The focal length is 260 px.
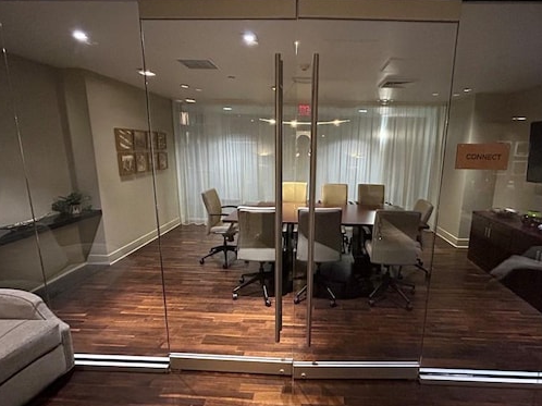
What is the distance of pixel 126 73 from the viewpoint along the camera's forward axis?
3.41 metres

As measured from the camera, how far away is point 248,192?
360cm

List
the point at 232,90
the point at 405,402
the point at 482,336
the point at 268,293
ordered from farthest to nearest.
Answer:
the point at 232,90 → the point at 268,293 → the point at 482,336 → the point at 405,402

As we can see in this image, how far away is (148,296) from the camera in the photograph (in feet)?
10.0

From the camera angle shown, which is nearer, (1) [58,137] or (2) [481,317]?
(2) [481,317]

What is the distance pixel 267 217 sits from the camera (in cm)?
262

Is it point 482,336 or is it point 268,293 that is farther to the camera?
point 268,293

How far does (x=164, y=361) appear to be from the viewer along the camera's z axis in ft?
6.89

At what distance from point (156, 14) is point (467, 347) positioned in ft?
11.1

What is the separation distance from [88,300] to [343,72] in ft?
11.9

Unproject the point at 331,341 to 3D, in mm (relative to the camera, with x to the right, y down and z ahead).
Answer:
(531, 1170, 2169)

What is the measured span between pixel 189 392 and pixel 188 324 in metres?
0.70

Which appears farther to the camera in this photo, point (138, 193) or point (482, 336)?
point (138, 193)

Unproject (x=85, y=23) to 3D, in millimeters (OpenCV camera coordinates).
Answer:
(-1407, -1394, 2252)

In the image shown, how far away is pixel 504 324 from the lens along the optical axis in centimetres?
222

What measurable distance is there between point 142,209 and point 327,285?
2.96m

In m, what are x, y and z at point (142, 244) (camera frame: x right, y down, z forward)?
(-1.88, 0.62, 4.22)

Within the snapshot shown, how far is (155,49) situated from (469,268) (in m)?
4.15

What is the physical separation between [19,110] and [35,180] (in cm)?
71

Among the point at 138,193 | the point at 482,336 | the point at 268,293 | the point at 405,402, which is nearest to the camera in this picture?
the point at 405,402

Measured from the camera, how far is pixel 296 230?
8.69 ft

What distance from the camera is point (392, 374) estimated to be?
1798mm

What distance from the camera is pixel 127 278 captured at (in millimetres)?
3461
